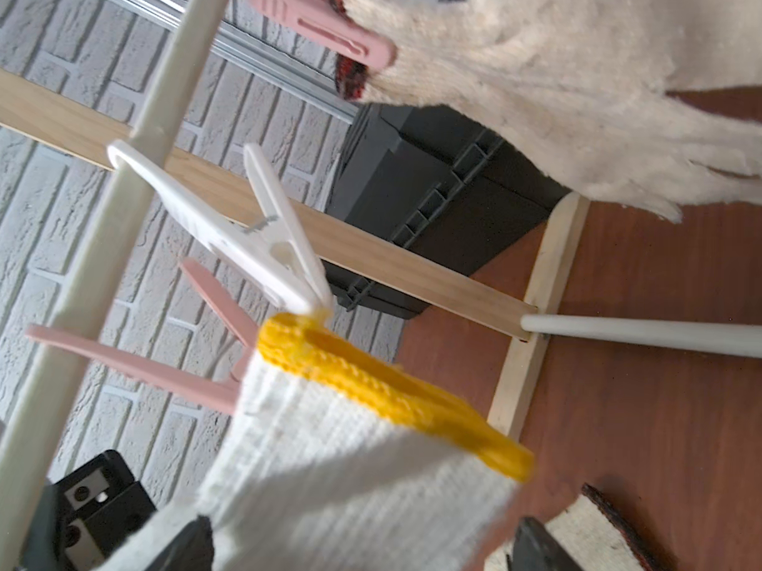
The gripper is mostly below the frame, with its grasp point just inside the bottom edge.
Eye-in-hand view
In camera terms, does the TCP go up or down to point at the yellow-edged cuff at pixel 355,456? Move up in the image.
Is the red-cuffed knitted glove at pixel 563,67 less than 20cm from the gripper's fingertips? Yes.
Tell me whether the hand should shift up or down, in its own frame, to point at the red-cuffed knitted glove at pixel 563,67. Shift up.
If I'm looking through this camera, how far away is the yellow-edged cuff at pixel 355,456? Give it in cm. Approximately 8.9cm.
